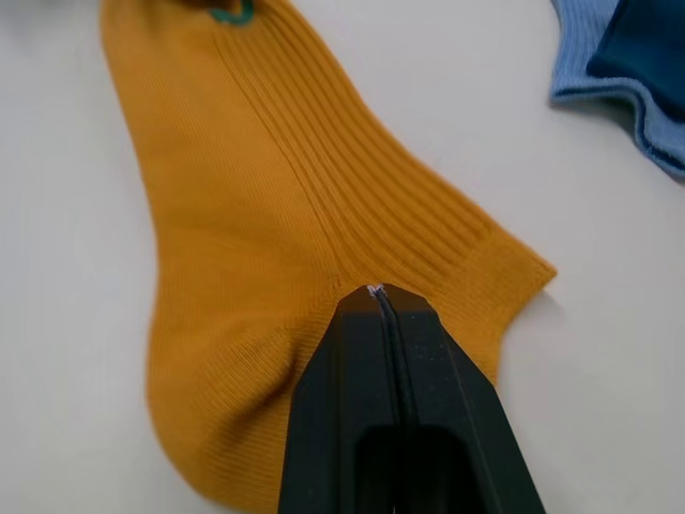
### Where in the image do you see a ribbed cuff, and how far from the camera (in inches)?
x=470, y=258, 4.2 inches

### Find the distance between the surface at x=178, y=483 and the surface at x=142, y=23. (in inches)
around 6.5 inches

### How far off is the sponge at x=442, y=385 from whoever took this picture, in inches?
I'd need a view that shows the sponge, and this one doesn't.

